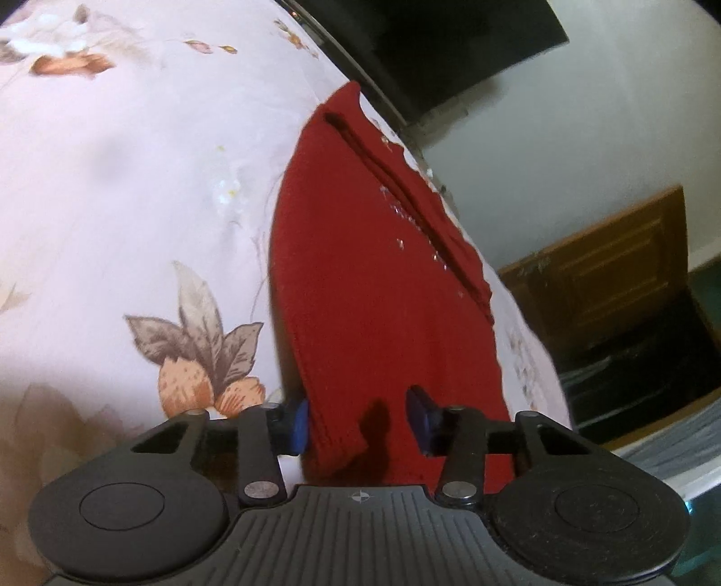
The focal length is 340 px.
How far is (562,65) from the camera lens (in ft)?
3.063

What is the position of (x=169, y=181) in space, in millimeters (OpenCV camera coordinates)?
(-92, -61, 132)

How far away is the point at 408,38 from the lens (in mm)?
772

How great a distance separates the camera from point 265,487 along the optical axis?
62 millimetres

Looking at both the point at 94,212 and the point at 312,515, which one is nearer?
the point at 312,515

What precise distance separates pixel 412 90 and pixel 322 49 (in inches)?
12.50

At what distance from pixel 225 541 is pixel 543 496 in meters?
0.061

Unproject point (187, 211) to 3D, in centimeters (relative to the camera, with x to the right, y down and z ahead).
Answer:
(-8.2, -4.6, 13.6)

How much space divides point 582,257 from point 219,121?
5.621 feet

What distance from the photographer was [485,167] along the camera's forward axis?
1.317 m

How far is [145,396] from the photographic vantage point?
0.319ft

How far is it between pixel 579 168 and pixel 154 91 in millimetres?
1679

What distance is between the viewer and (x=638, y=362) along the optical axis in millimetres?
2376

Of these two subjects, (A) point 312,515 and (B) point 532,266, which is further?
(B) point 532,266

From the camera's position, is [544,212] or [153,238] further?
[544,212]

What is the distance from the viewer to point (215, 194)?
154 mm

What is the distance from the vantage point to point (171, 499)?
0.166 ft
